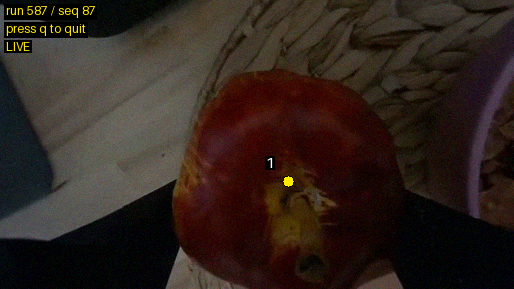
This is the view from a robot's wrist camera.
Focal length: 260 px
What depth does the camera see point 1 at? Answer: Around 6.8 centimetres.
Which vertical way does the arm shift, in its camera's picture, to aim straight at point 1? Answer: Up, as the camera sees it.
